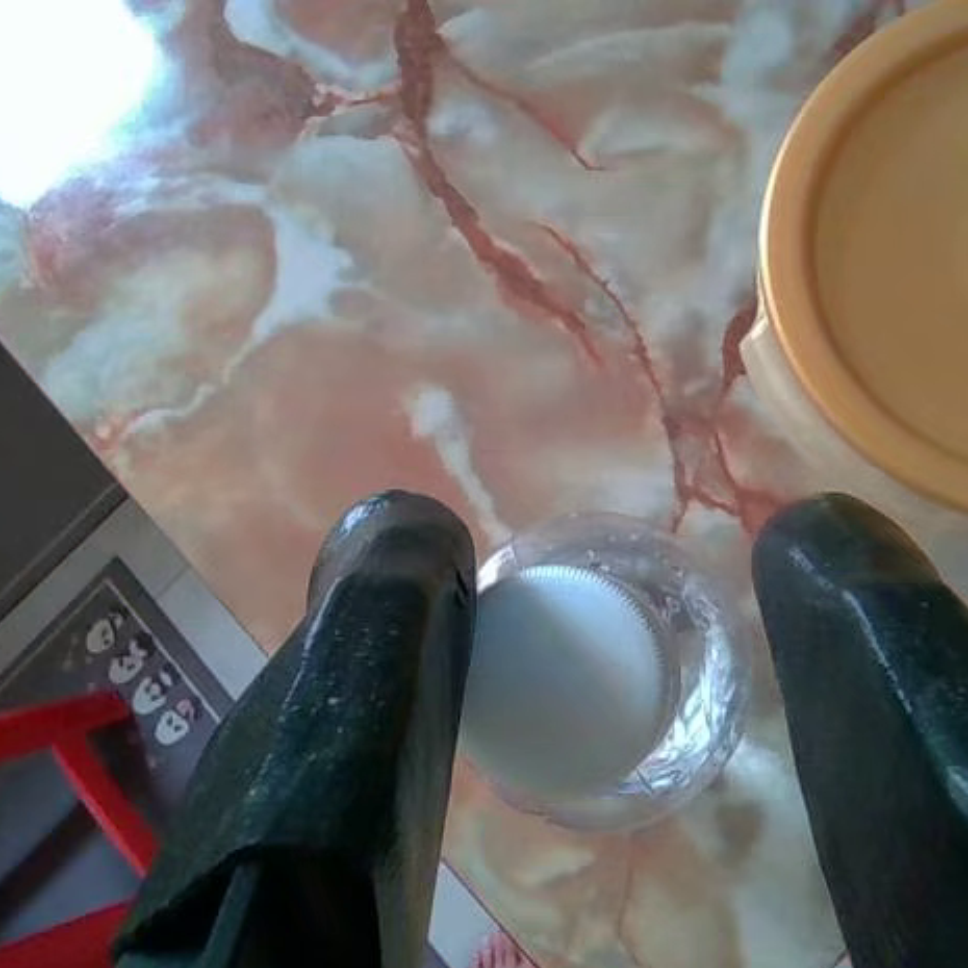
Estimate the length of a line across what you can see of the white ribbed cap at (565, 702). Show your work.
True size ≈ 2.7 cm
Endpoints: (552, 801), (583, 570)
Apparent size = √((583 − 552)² + (801 − 570)²) = 233 px
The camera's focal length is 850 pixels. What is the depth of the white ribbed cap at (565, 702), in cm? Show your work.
Depth = focal length × true size ÷ apparent size = 850 × 2.7 ÷ 233 = 9.8 cm
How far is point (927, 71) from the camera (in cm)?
19.0
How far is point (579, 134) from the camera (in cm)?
26.7
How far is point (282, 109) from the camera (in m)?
0.290
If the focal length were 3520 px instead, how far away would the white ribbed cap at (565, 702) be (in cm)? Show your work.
Depth = focal length × true size ÷ apparent size = 3520 × 2.7 ÷ 233 = 40.8 cm
